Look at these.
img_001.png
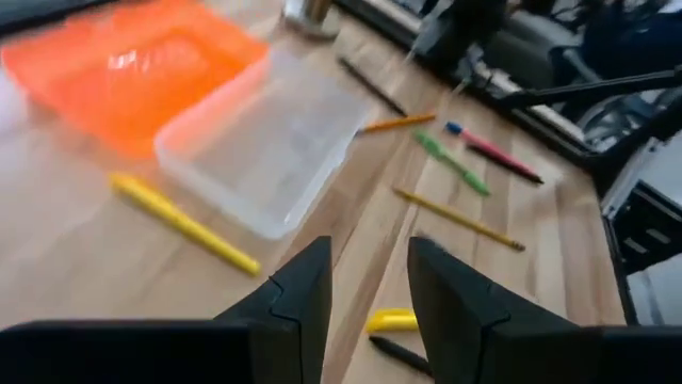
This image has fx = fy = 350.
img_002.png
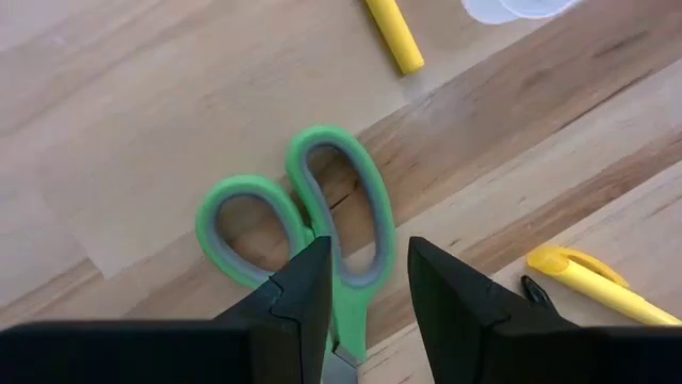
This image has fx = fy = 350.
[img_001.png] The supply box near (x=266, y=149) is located 275 millimetres from the end effector's fingertips.
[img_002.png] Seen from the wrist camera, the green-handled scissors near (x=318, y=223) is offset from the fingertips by 20 millimetres to the left.
